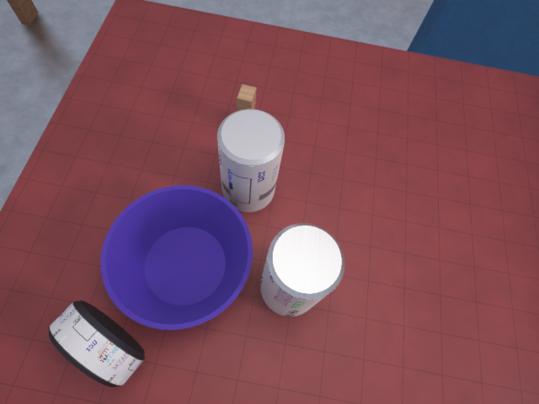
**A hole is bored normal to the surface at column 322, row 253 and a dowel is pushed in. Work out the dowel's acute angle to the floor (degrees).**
90°

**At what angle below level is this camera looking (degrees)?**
65°

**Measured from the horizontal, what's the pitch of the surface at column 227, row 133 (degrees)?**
0°

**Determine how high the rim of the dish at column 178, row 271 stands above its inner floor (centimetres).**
5 cm

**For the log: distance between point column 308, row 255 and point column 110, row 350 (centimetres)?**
18 cm

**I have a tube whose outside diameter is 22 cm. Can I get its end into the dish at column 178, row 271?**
no

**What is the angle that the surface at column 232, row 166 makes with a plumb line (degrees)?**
0°

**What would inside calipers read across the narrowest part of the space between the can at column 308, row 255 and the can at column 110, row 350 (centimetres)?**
13 cm

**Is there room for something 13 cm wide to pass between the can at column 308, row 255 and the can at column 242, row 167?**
no

